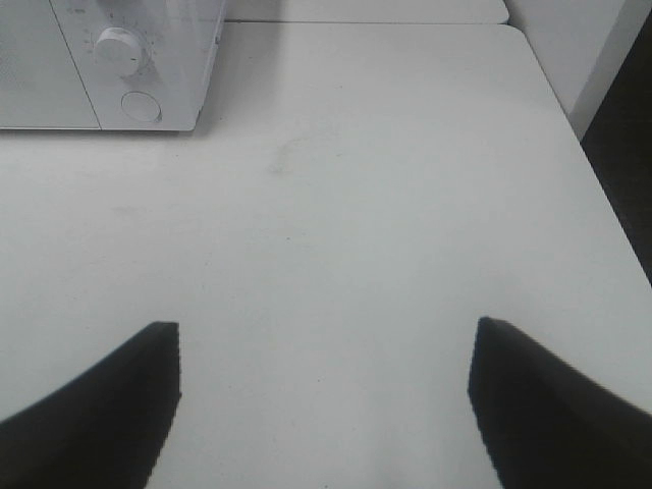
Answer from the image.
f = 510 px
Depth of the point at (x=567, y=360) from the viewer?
About 37.8 cm.
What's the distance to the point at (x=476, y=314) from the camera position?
Looks like 40.1 cm.
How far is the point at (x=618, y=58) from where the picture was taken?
It's 50.3 cm away.
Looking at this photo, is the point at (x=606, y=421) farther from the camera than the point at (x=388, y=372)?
No.
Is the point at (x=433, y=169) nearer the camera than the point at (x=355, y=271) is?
No.
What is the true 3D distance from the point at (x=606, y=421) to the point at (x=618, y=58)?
About 52.8 cm apart.
